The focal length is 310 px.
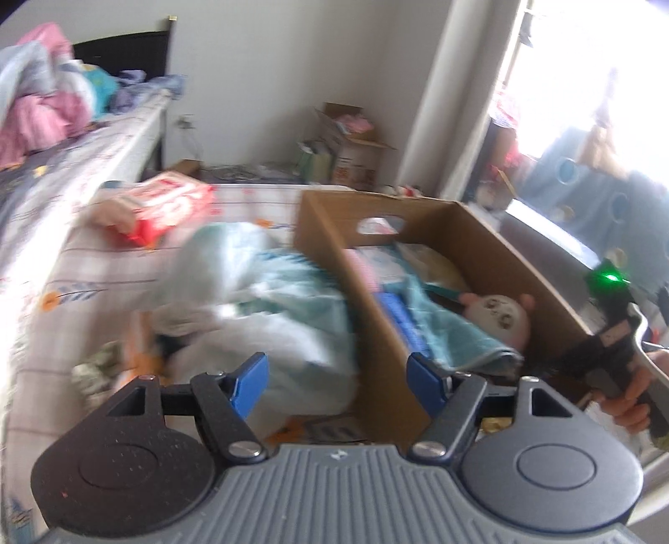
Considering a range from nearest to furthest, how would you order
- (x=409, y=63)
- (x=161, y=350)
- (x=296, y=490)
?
(x=296, y=490), (x=161, y=350), (x=409, y=63)

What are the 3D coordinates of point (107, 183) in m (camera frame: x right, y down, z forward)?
(-0.496, -0.217, 0.508)

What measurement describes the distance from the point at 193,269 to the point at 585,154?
1996 mm

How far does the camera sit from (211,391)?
3.28 inches

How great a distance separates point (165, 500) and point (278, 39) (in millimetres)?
2026

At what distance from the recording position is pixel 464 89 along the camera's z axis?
1.392 meters

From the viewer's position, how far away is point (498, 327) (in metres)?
0.355

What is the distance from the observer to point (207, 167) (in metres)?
1.757

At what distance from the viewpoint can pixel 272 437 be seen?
26.0cm

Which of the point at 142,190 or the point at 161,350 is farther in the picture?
the point at 142,190

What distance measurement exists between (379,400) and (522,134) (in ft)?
9.235

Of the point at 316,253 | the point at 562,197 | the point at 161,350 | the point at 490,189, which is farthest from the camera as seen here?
the point at 490,189

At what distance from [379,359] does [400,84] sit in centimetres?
179.8

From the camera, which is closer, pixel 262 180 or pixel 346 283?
pixel 346 283

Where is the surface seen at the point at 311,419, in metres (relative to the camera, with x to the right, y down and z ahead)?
(-0.025, 0.131, 0.282)

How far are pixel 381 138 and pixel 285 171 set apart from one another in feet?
2.073

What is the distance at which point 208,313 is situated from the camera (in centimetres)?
23.0

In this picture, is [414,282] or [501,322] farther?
[414,282]

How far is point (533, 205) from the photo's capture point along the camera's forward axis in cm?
209.0

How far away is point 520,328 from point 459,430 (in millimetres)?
359

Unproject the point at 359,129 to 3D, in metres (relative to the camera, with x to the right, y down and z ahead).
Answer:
(0.128, -0.905, 1.649)

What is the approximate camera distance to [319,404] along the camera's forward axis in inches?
9.39

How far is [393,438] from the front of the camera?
22.8 centimetres
